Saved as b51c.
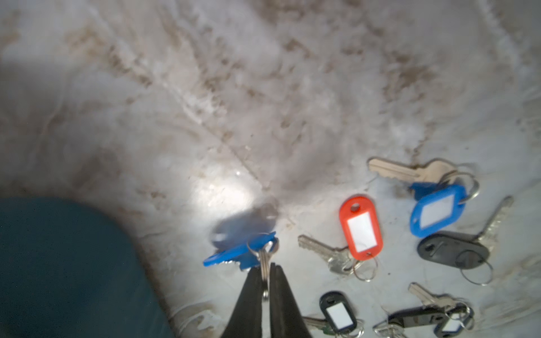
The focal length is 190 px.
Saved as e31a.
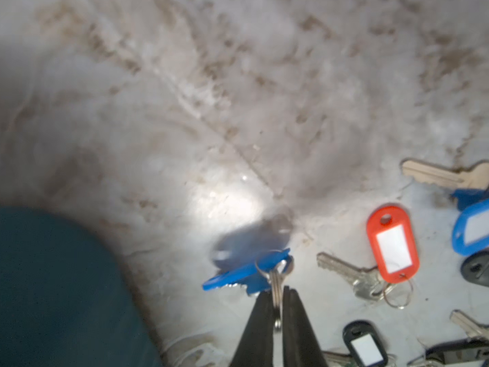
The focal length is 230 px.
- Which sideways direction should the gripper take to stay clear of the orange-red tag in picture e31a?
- Left.
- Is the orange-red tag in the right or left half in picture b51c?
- Right.
